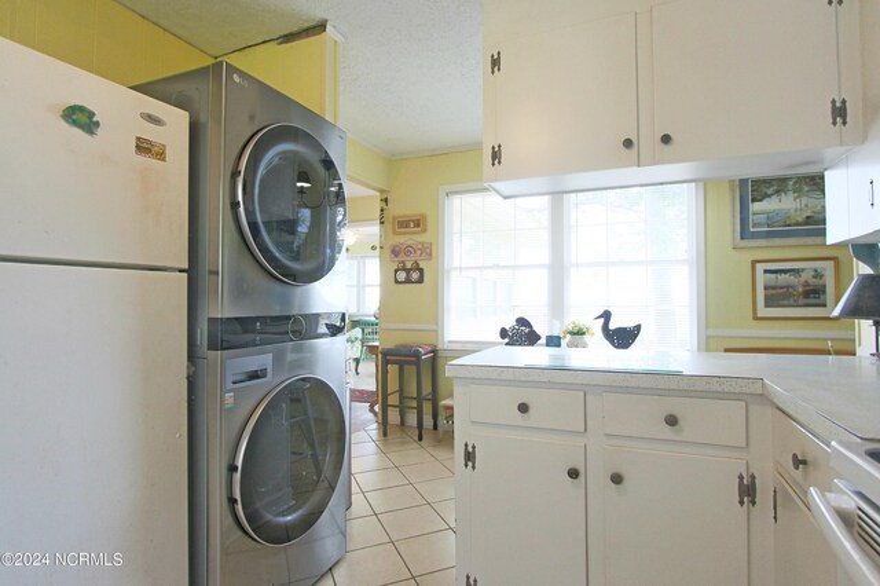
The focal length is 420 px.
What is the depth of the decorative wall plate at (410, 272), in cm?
425.0
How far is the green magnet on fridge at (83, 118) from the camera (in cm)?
106.1
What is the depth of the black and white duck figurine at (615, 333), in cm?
269.9
